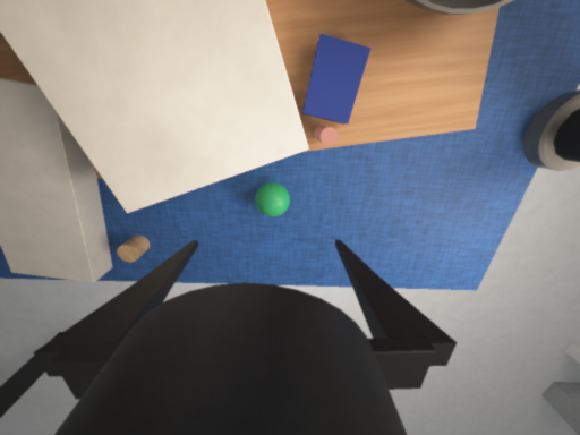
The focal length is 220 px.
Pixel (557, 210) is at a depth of 48.4 inches.
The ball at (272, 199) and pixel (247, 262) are 5.2 inches apart.
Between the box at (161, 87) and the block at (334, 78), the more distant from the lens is the block.
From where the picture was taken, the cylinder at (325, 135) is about 8.5 inches away.
